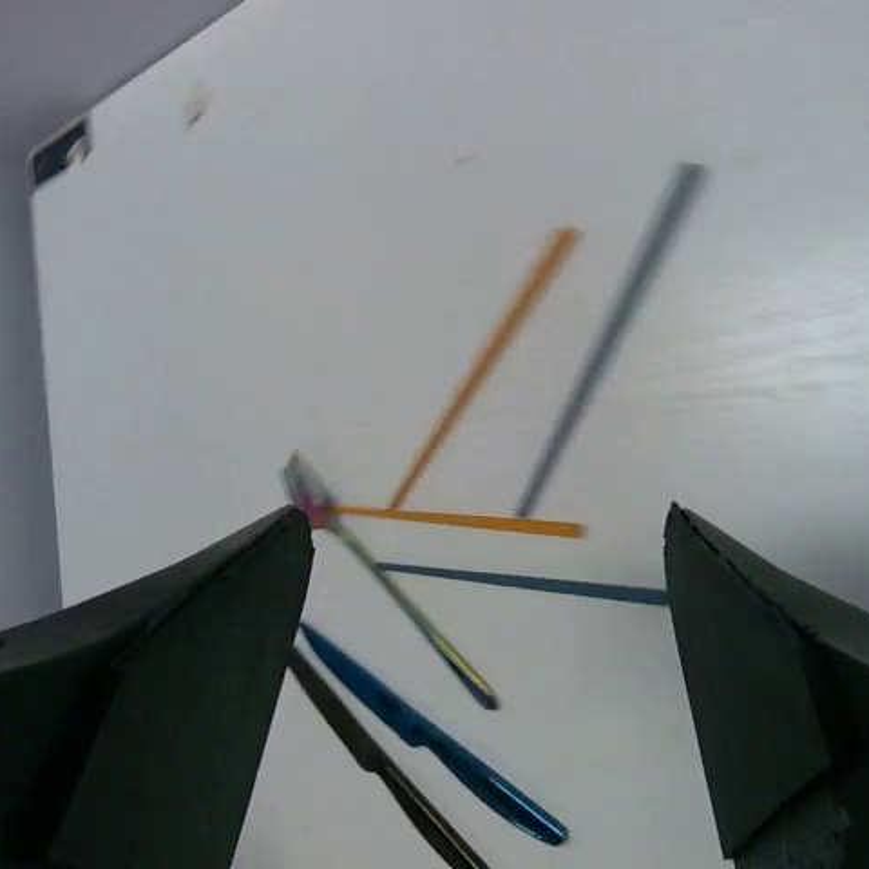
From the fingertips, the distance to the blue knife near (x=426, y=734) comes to 308 millimeters.
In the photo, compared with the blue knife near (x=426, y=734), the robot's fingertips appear higher.
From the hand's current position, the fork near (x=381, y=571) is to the left.
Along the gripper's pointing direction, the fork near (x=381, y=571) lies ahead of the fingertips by 129 millimeters.
